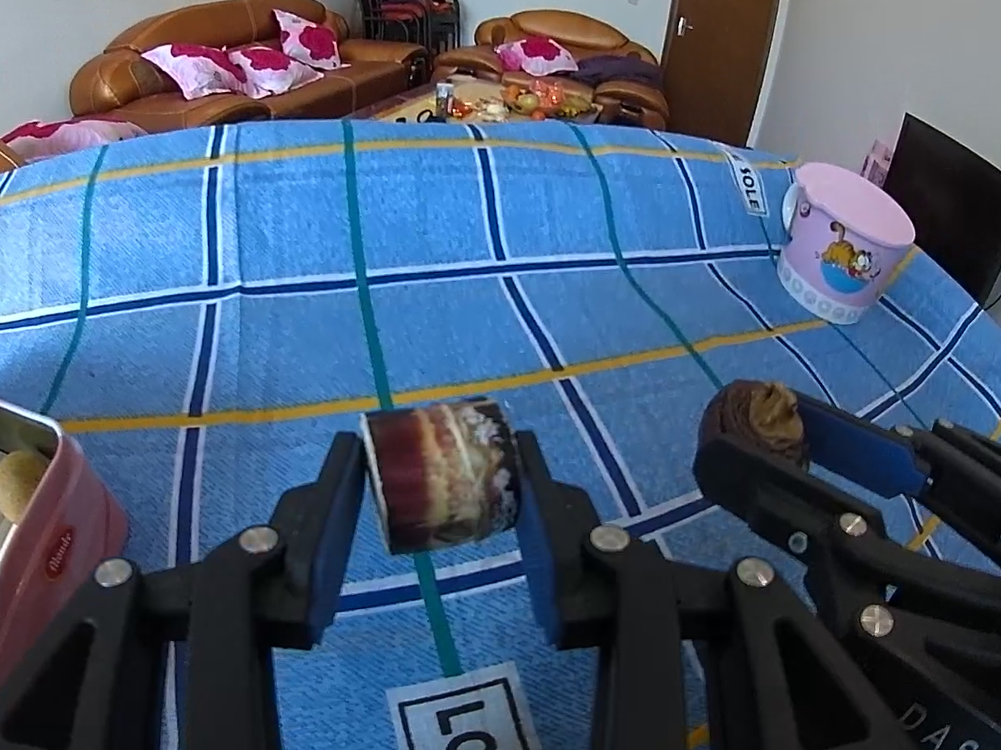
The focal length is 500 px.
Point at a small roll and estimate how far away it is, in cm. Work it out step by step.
Location: (441, 462)
Edges: (372, 485), (517, 462)
Size in the image = sqrt((517 - 372)^2 + (485 - 462)^2) = 147 px
Physical size: about 3.0 cm
Distance = focal length * physical size / size in the image = 500 * 3.0 / 147 = 10.2 cm
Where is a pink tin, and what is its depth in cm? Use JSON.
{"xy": [850, 233], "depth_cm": 22.9}
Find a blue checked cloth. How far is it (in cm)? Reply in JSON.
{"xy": [203, 298], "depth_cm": 23.2}
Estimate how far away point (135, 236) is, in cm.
23.1
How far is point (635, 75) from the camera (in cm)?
284.6
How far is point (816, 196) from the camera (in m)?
0.243
